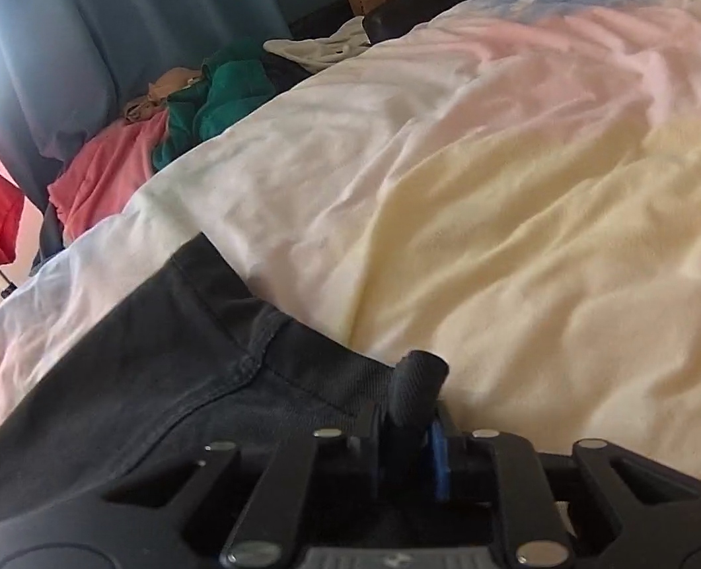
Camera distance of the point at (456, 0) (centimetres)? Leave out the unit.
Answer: 84.2
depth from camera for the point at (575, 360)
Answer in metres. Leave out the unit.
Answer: 0.161
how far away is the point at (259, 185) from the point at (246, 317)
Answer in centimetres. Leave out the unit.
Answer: 16.7
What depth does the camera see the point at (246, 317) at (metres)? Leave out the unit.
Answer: 0.242
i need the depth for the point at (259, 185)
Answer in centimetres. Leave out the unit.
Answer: 37.9
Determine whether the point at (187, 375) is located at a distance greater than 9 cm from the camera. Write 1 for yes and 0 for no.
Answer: 1
